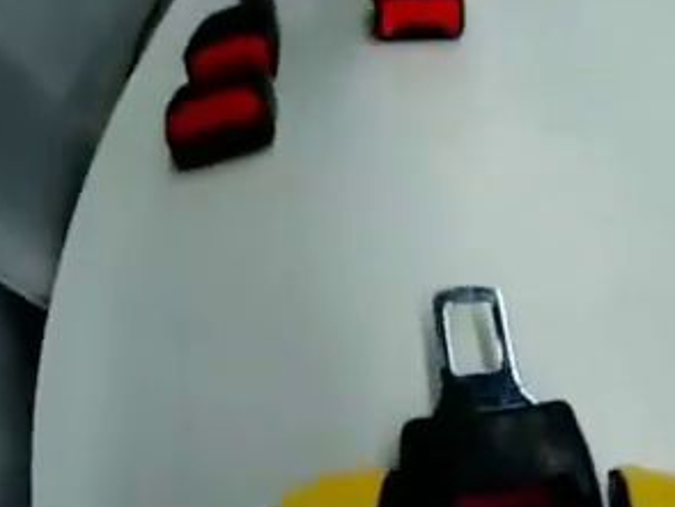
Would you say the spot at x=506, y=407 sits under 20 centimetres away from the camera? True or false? True
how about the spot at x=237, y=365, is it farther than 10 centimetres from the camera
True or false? True
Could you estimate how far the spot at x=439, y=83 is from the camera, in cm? Around 22.5 centimetres
